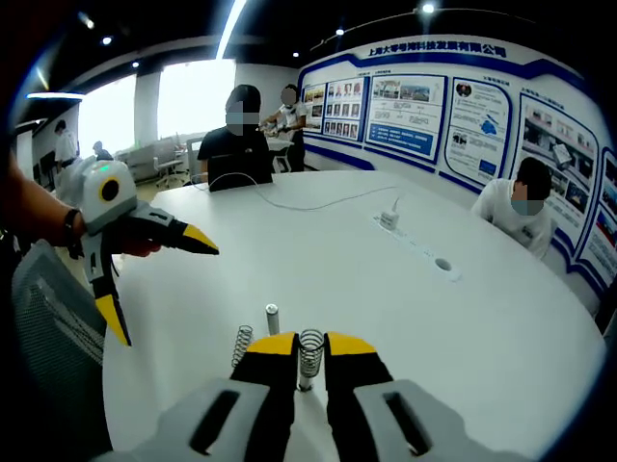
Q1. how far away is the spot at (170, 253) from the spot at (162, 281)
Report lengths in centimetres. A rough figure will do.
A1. 8 centimetres

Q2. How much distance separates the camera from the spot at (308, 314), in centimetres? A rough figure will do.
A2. 25 centimetres

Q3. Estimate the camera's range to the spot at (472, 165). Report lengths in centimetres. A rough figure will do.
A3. 145 centimetres

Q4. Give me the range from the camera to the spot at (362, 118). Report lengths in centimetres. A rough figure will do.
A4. 261 centimetres

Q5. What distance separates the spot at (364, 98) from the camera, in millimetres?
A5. 2430 millimetres

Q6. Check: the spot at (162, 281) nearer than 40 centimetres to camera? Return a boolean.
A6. true

